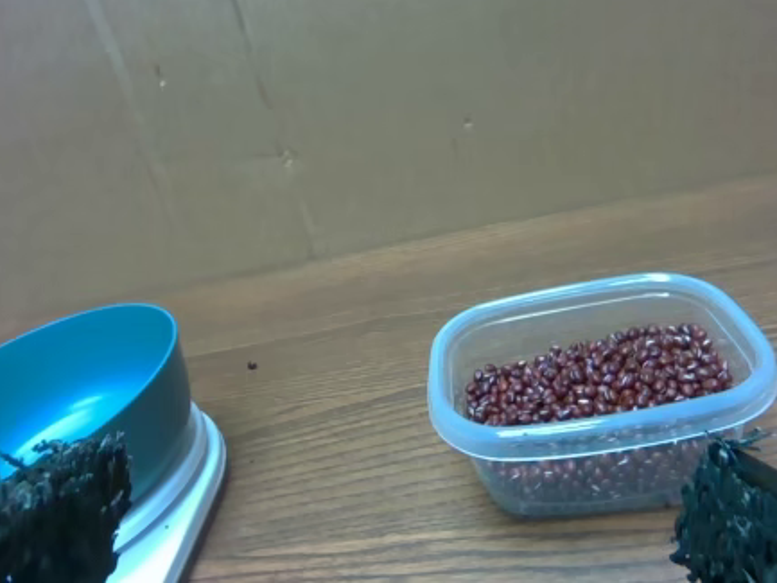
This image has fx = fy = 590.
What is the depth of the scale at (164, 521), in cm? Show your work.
Physical size ≈ 3.6 cm
Edge pixels: (149, 491), (205, 523)
Size in pixels = √((205 - 149)² + (523 - 491)²) = 64 px
Depth = focal length · physical size / size in pixels = 590 · 3.6 / 64 = 33.2 cm
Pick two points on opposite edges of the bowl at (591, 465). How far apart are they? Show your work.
Physical size ≈ 12.2 cm
Edge pixels: (588, 283), (621, 510)
Size in pixels = √((621 - 588)² + (510 - 283)²) = 229 px
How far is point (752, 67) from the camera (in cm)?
54.5
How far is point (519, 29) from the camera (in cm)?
54.0
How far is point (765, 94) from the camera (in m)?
0.555
